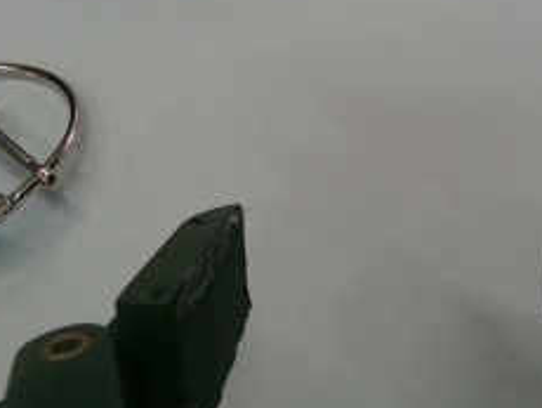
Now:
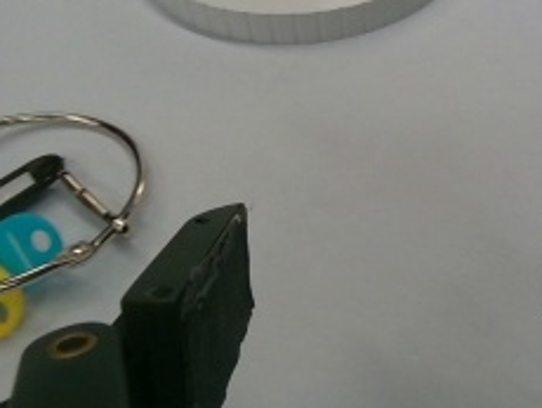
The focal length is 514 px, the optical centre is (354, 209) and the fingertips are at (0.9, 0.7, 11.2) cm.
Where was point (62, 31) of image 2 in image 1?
out of view
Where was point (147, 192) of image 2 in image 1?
[82, 140]
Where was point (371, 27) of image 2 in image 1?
out of view
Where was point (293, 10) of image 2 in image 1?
out of view
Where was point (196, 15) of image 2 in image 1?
out of view
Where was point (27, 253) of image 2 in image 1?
out of view
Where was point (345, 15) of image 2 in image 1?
out of view
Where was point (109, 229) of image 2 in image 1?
[33, 180]
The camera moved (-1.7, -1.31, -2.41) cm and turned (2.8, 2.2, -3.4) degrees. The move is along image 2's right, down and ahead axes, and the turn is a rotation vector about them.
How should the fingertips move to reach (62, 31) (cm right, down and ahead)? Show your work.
Same point in image 1: out of view, so can't triangulate
Depth by eye ≈ 23.4 cm
Right of the camera ≈ -13.5 cm
Down from the camera ≈ -8.2 cm
Offset = (right, down, depth) − fingertips = (-13.5, -8.2, 23.4) − (0.9, 0.7, 11.2) = (-14.4, -8.9, 12.2) cm
Between the fingers? no
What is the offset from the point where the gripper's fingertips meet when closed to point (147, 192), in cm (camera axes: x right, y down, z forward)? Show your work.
Same point in image 1: (82, 140)
Lens distortion: small
Corrected for the turn = (82, 140) rotated by (-2.8, -2.2, 3.4) degrees = (62, 147)
Disparity in x = 62 − 147 = -85 px
Pixels from centre = 62 − 354 = -292 px
Depth = (focal length × move right − pixels from centre × move ahead) / disparity = (514 × (-1.7) − (-292) × (-2.41)) / (-85) = (-873.8 − 703.72) / (-85) = -1577.52 / (-85) = 18.6 cm
Right of the camera = (x − centre x) × depth / focal length = (147 − 354) × 18.6 / 514 = -7.5 cm
Down from the camera = (y − centre y) × depth / focal length = (192 − 209) × 18.6 / 514 = -0.6 cm
Offset = (right, down, depth) − fingertips = (-7.5, -0.6, 18.6) − (0.9, 0.7, 11.2) = (-8.4, -1.3, 7.4) cm
Between the fingers? no
